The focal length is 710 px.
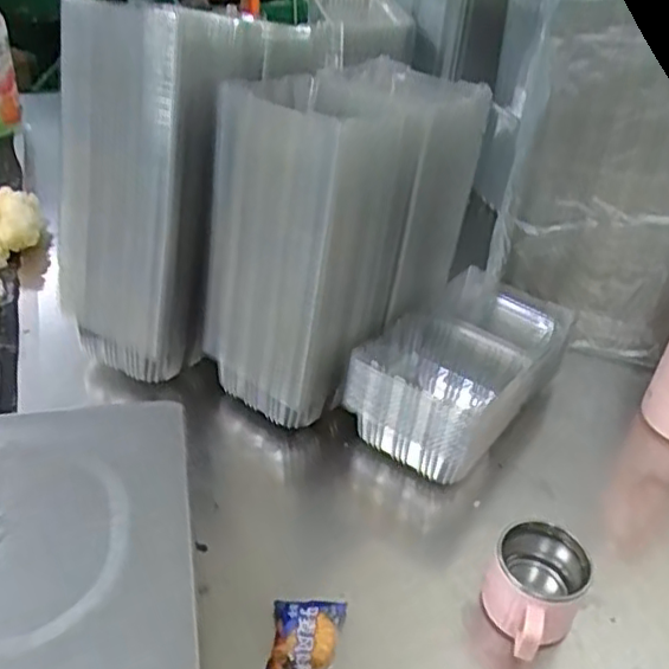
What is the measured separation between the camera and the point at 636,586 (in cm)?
55.2

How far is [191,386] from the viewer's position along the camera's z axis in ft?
2.502

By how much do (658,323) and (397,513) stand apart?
361 mm

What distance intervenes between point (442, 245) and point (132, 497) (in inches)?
15.60

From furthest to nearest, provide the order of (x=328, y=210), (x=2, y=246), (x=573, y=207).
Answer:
(x=2, y=246), (x=573, y=207), (x=328, y=210)

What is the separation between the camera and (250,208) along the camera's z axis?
58.4cm

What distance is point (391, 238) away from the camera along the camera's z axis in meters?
0.622

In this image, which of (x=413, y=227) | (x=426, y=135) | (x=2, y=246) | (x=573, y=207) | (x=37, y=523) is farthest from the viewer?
(x=2, y=246)

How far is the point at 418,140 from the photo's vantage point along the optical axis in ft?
1.907

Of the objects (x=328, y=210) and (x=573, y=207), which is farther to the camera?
(x=573, y=207)

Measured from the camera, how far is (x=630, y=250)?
0.720 m

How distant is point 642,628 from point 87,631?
391 millimetres

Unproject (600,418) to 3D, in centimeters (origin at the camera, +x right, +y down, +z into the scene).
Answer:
(32.6, 10.3, 86.9)

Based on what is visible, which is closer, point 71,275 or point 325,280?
point 325,280

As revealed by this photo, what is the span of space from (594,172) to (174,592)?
0.546 m

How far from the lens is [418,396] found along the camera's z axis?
57.4cm

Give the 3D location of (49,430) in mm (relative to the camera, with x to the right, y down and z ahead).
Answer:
(-195, 66, 489)

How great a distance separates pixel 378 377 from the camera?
1.968 ft

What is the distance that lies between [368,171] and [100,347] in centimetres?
35.9

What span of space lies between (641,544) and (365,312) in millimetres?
384

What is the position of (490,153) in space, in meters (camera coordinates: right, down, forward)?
(0.245, -0.284, 1.114)

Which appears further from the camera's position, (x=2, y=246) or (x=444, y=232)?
(x=2, y=246)

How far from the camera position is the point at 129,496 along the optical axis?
1.462 ft
